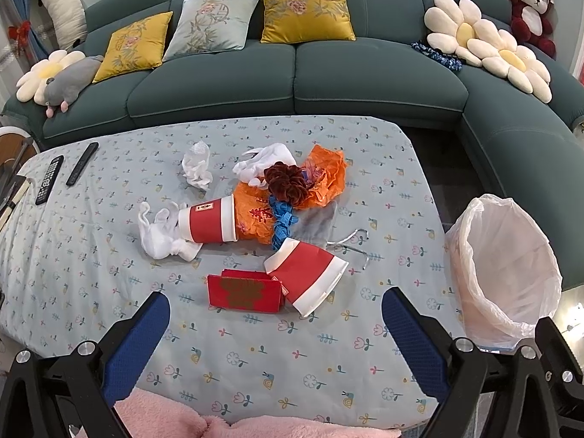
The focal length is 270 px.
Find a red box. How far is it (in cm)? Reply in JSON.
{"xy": [244, 293], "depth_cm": 30.9}
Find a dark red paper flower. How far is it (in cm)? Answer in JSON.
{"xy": [286, 184], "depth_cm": 37.3}
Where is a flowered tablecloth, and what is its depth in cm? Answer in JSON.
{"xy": [71, 278], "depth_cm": 36.7}
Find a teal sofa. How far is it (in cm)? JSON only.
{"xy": [293, 81], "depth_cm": 85.2}
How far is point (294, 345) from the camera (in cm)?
29.1
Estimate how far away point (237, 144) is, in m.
0.53
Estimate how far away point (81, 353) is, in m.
0.06
